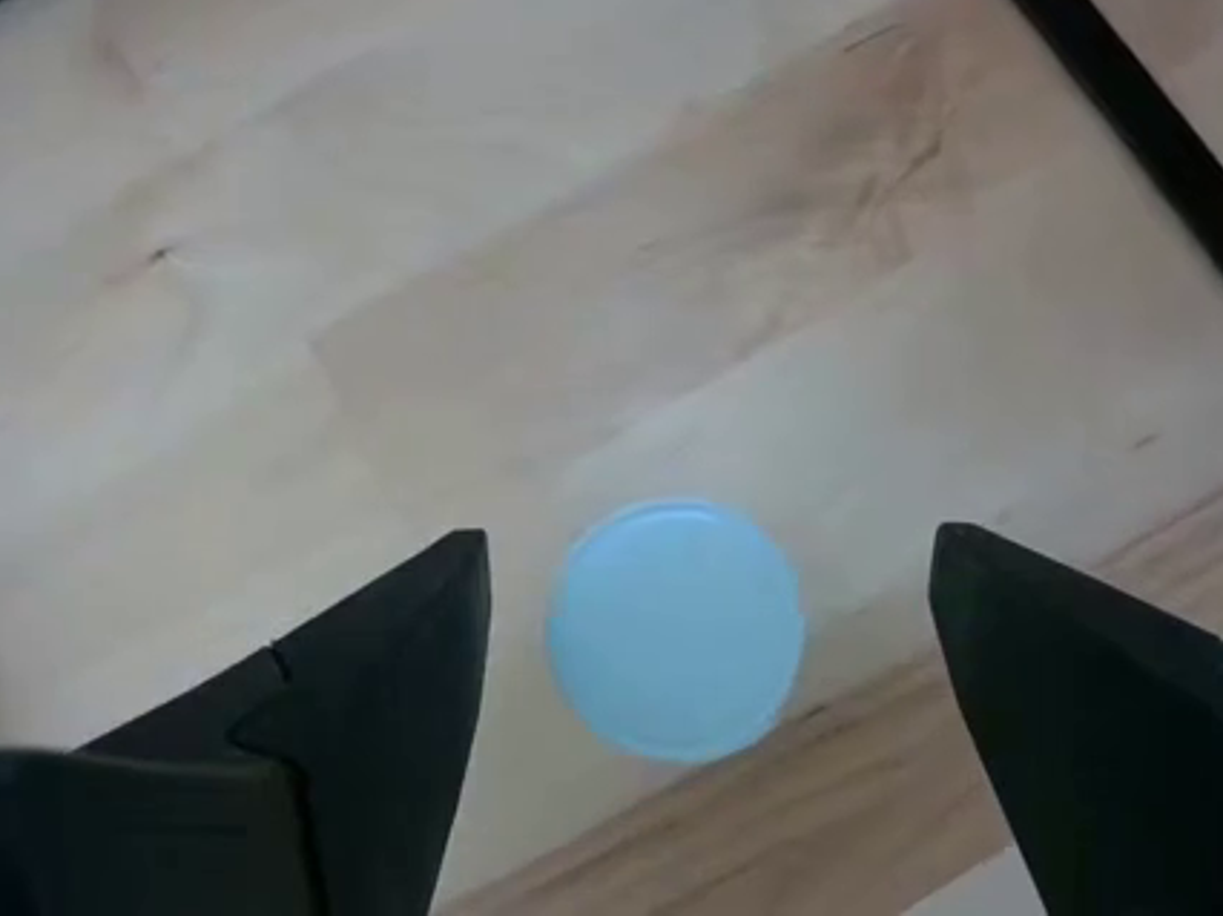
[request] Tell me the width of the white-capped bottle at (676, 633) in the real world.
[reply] I'd estimate 0.026 m.
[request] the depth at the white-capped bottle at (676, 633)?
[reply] It's roughly 0.091 m from the lens.
